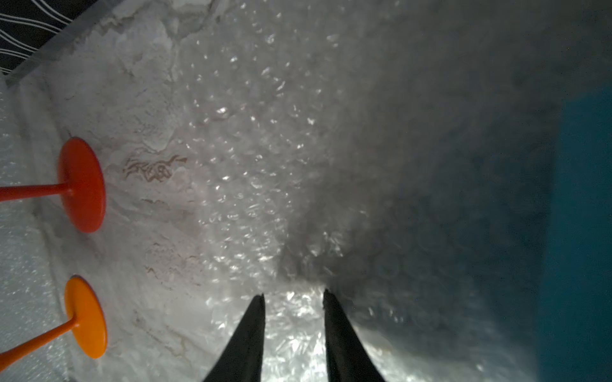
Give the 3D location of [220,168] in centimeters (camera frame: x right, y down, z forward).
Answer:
(-4.1, -0.9, 11.4)

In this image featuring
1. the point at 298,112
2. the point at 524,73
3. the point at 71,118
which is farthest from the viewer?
the point at 71,118

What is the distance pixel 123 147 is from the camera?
147mm

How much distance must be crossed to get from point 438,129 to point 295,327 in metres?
0.102

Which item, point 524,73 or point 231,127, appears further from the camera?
point 231,127

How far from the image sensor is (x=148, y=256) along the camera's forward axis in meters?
0.149

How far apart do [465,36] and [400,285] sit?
0.083m

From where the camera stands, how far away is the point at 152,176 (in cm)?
13.8

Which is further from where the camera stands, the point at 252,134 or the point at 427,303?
the point at 252,134

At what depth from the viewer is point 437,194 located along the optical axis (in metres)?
0.076

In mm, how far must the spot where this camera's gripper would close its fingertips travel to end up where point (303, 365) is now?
34

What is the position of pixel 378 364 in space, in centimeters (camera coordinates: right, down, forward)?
(3.4, 7.0, 9.1)

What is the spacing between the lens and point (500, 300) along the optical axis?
72 mm

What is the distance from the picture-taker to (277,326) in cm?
11.0

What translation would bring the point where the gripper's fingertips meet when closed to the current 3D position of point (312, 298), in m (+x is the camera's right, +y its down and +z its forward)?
(0.006, -0.002, 0.005)

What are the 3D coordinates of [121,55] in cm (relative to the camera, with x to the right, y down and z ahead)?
(-11.3, -7.9, 13.7)

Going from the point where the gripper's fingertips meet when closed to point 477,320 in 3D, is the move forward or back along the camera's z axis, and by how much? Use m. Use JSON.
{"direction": "back", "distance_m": 0.020}

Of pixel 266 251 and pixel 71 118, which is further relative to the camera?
pixel 71 118

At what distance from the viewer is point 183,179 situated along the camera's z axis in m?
0.126

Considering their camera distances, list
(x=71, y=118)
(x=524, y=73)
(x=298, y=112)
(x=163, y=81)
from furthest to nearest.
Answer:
(x=71, y=118)
(x=163, y=81)
(x=298, y=112)
(x=524, y=73)

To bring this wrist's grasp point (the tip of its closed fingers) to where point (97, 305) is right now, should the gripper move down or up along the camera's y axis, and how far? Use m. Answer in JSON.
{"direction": "down", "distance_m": 0.045}

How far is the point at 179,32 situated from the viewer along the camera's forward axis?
0.115 metres

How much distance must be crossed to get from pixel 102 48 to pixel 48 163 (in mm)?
126

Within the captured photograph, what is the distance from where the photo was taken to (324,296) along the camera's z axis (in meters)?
0.091

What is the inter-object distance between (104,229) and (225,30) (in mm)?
168

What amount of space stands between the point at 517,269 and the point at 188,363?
183 millimetres
